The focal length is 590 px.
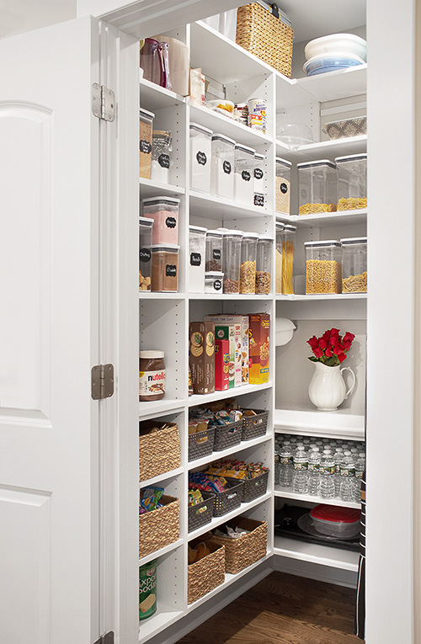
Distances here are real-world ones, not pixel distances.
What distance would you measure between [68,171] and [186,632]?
1886mm

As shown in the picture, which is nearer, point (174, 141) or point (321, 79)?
point (174, 141)

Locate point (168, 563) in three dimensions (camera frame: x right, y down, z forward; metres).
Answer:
(-0.16, 0.95, 2.33)

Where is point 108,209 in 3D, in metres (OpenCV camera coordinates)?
(-0.28, -0.31, 1.63)

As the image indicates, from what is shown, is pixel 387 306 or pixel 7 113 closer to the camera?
pixel 387 306

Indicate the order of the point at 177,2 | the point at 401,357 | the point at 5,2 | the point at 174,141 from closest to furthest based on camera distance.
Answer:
the point at 401,357, the point at 177,2, the point at 5,2, the point at 174,141

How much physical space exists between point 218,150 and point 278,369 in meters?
1.39

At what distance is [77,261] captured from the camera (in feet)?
5.18

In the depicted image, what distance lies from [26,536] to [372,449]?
1057mm

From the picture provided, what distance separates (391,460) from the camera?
109 cm

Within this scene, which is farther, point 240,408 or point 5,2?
point 240,408

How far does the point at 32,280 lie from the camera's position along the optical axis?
1.65 m

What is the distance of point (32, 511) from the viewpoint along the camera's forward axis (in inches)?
65.4

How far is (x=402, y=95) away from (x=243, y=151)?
1711 mm

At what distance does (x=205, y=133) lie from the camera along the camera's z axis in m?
2.42

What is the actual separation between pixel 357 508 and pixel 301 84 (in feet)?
6.88

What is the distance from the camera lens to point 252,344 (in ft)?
9.38

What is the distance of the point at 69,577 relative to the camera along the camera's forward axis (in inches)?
63.1

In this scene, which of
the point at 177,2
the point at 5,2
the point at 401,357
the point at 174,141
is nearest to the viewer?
the point at 401,357

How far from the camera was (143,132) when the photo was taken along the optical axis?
2098 millimetres

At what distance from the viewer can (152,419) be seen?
2.39 m

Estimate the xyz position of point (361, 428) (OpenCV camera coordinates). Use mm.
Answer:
(697, 493, 2734)

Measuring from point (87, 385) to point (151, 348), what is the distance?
80 centimetres
